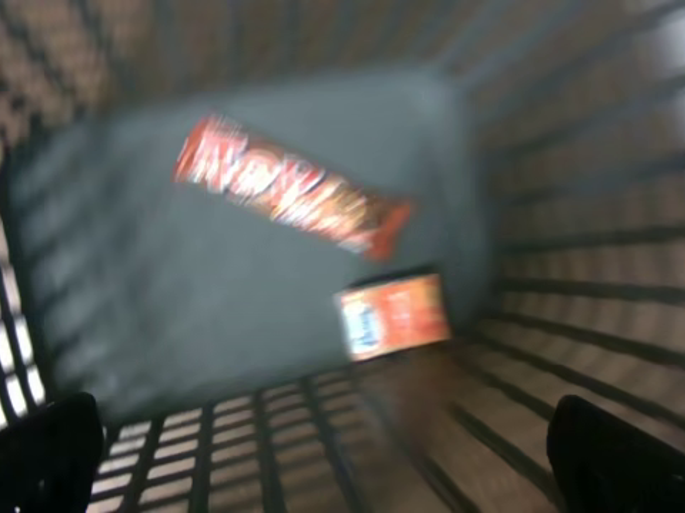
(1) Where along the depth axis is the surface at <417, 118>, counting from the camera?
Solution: approximately 39.6 centimetres
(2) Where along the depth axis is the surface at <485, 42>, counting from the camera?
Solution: approximately 32.1 centimetres
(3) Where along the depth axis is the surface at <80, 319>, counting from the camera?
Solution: approximately 33.5 centimetres
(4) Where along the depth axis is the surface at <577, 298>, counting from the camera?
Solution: approximately 30.7 centimetres
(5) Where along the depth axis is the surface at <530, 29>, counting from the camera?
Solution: approximately 28.5 centimetres
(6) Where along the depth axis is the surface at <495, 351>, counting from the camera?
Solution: approximately 32.8 centimetres
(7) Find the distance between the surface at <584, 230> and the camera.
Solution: approximately 29.6 centimetres
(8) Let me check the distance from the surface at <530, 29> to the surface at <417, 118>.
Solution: approximately 12.4 centimetres
